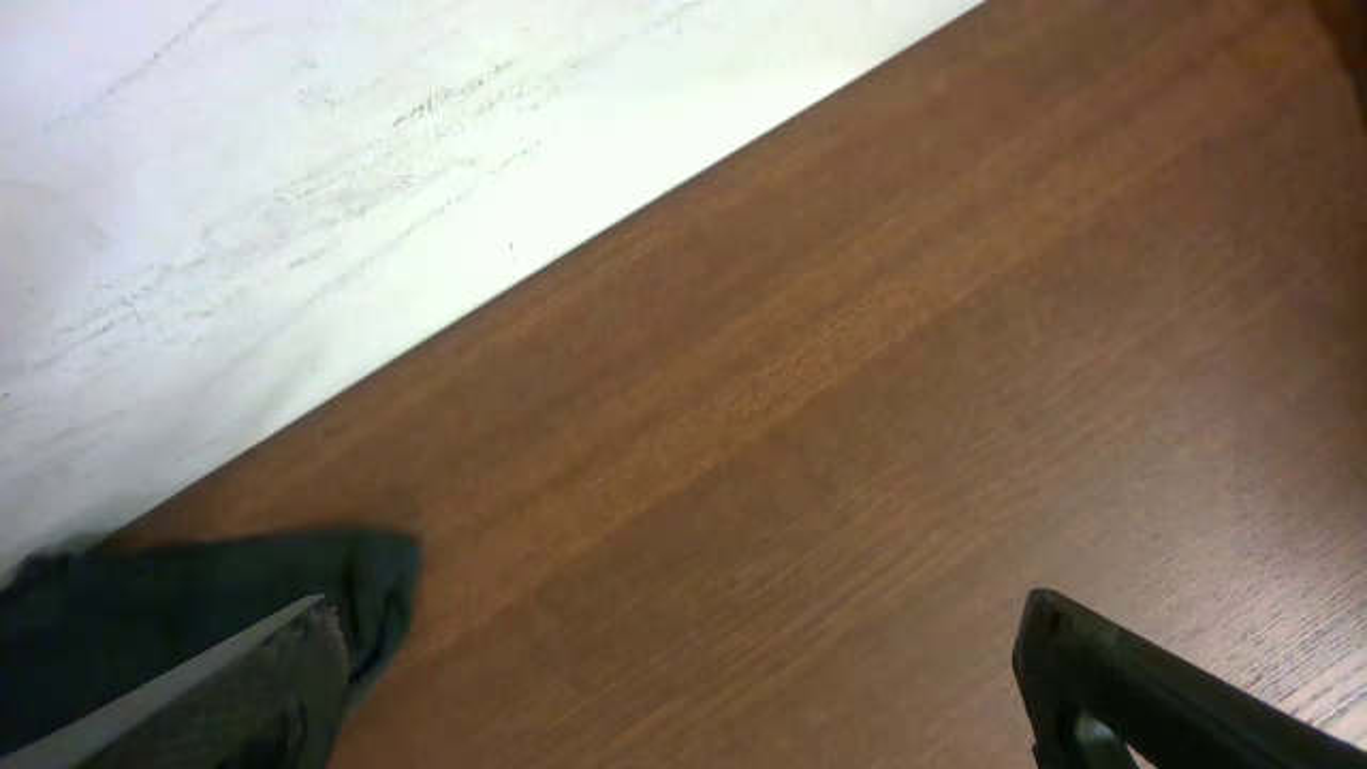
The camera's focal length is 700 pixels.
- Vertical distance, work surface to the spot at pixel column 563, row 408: 0.0 cm.
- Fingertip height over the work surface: 25.8 cm.
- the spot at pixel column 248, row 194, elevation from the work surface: 15.0 cm.
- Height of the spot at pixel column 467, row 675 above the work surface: 0.0 cm.
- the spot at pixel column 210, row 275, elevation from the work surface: 12.6 cm.
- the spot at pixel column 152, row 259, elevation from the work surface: 14.7 cm.
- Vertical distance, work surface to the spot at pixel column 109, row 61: 21.3 cm.
